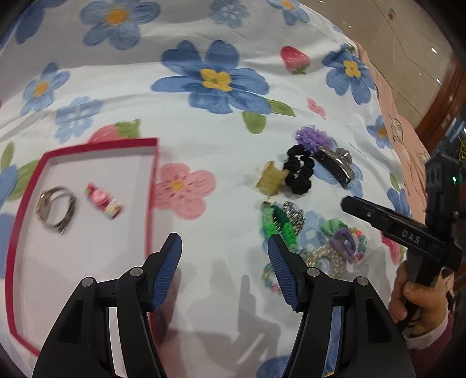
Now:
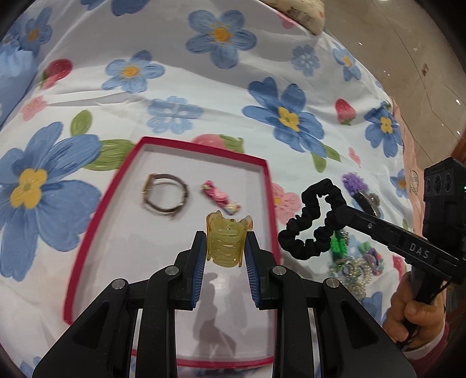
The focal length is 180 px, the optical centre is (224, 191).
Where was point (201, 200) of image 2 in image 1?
[87, 206]
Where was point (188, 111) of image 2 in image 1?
[89, 108]
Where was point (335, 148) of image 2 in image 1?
[285, 101]
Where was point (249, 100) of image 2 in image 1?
[162, 72]
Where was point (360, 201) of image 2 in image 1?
[324, 161]
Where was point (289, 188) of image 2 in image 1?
[198, 165]
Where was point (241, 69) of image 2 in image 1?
[147, 42]
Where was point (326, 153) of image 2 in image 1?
[271, 108]
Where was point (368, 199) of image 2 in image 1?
[335, 157]
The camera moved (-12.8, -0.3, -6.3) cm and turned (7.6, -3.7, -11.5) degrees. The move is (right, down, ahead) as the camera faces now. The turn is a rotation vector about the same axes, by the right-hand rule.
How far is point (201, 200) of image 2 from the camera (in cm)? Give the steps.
Same point in image 1: (87, 206)
Lens distortion: too large to triangulate
Depth by eye: about 24.2 cm
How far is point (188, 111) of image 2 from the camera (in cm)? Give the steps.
Same point in image 1: (89, 108)
Lens distortion: too large to triangulate
Depth by eye: about 33.4 cm
